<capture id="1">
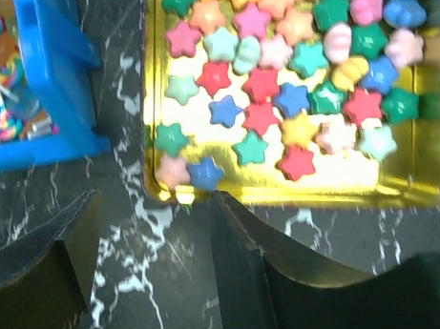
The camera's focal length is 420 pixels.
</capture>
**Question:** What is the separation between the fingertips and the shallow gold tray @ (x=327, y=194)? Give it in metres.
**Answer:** 0.168 m.

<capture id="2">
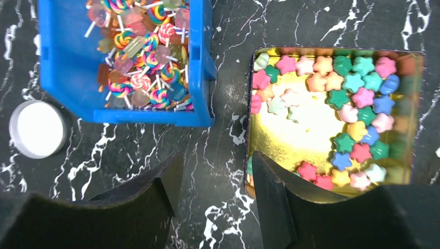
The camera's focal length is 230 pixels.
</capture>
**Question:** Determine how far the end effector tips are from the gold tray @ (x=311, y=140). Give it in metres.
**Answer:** 0.181 m.

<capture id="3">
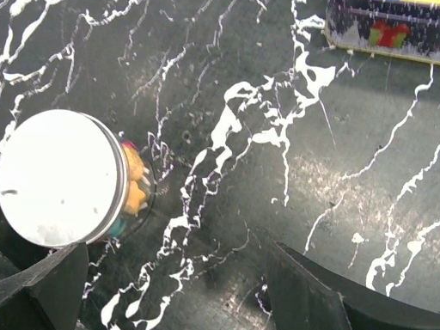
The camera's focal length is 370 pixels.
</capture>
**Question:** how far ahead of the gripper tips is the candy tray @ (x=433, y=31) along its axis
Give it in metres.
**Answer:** 0.114 m.

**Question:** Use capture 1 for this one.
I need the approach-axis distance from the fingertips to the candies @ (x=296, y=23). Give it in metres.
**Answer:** 0.145 m.

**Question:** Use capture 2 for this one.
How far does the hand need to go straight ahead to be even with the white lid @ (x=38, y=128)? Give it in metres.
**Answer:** 0.133 m.

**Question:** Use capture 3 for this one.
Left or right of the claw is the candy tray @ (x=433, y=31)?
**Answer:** Right.

